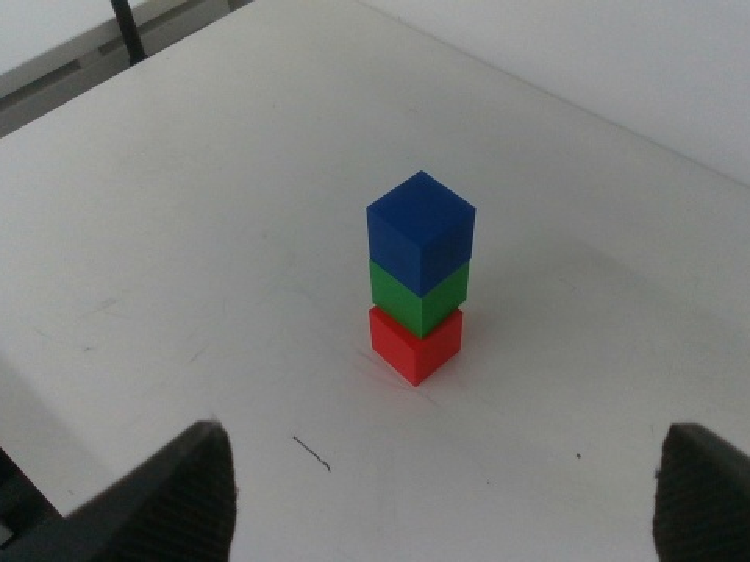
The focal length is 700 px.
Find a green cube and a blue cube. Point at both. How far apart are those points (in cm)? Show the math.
Green cube: pixel (417, 313), depth: about 47.7 cm
Blue cube: pixel (421, 219), depth: about 43.5 cm
Gap in the image plane: about 6.0 cm
Depth gap = 47.7 - 43.5 = 4.2 cm
Distance = sqrt(gap in the image plane^2 + depth gap^2) = sqrt(6.0^2 + 4.2^2) = 7.3 cm
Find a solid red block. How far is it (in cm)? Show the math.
Pixel: (414, 356)
Edges: (373, 346), (457, 348)
Apparent span = sqrt((457 - 373)^2 + (348 - 346)^2) = 84 px
Physical span: about 6.5 cm
Distance = focal length * physical span / apparent span = 700 * 6.5 / 84 = 54.2 cm
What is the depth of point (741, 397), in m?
0.536
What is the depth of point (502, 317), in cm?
57.7
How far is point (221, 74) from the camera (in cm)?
77.6
